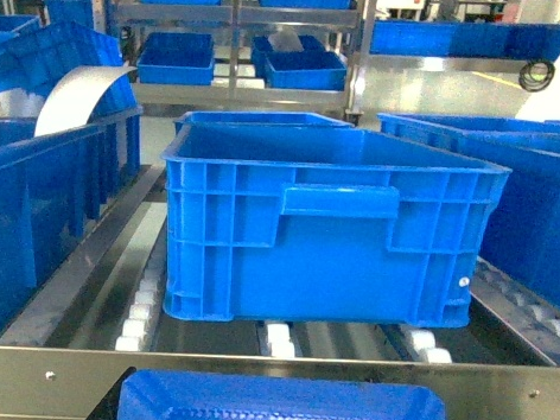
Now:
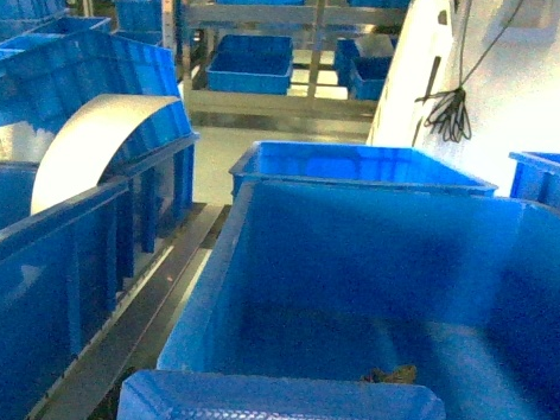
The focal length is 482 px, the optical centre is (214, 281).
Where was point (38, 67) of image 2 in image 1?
[29, 46]
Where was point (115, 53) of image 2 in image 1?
[83, 38]
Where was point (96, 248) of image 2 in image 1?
[87, 169]
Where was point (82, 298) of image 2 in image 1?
[81, 200]
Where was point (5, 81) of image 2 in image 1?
[4, 57]
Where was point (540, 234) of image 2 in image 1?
[373, 147]
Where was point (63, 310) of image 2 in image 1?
[72, 203]
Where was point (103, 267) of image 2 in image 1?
[90, 185]
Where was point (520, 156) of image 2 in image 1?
[383, 116]
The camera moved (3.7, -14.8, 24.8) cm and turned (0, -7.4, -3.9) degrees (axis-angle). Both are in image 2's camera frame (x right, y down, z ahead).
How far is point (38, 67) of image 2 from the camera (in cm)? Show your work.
In image 1: (29, 46)
Lens distortion: small
Corrected for the turn = (29, 46) rotated by (0, 7.4, 3.9) degrees = (113, 45)
Parallax in x = 113 - 38 = 75 px
Pixels from centre = 113 - 214 = -101 px
Depth = (focal length × move right - pixels from centre × move ahead) / parallax = (482 × 3.7 - (-101) × 24.8) / 75 = (1783.4 - (-2504.8)) / 75 = 4288.2 / 75 = 57.2 cm
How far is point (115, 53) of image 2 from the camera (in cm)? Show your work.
In image 1: (83, 38)
Lens distortion: small
Corrected for the turn = (83, 38) rotated by (0, 7.4, 3.9) degrees = (164, 38)
Parallax in x = 164 - 115 = 49 px
Pixels from centre = 164 - 214 = -50 px
Depth = (focal length × move right - pixels from centre × move ahead) / parallax = (482 × 3.7 - (-50) × 24.8) / 49 = (1783.4 - (-1240)) / 49 = 3023.4 / 49 = 61.7 cm
